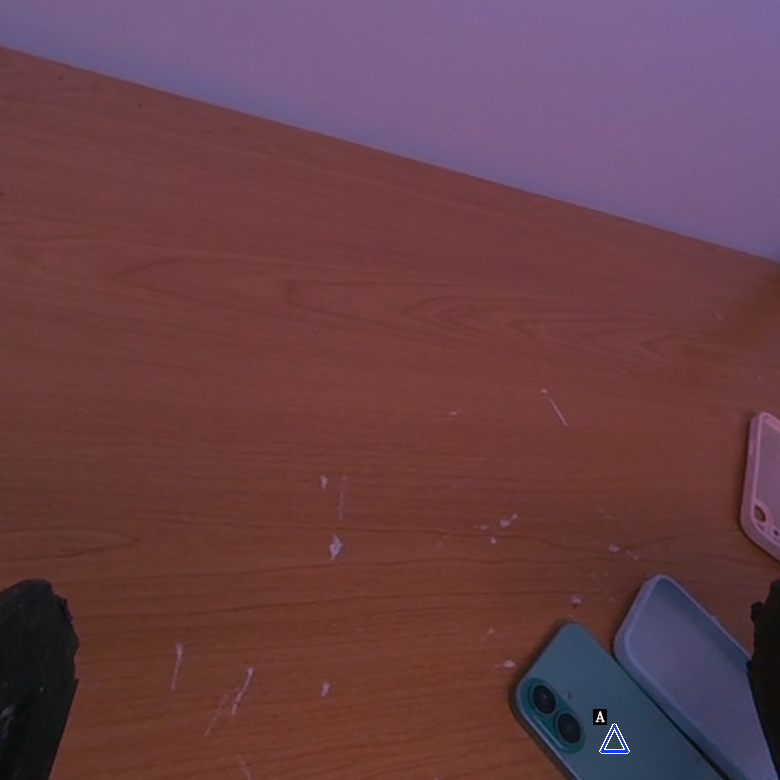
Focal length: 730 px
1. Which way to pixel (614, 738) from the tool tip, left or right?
right
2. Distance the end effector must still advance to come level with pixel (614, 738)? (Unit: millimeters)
about 184 millimeters
